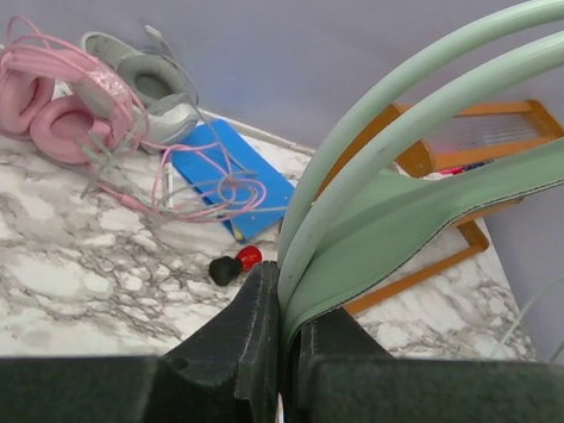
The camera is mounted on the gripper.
distance camera to the point at 175,263 (meters)	0.667
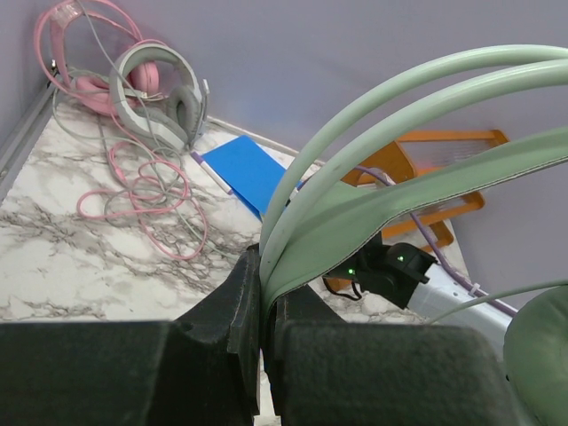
distance camera to the point at 74,71 (meters)	0.733
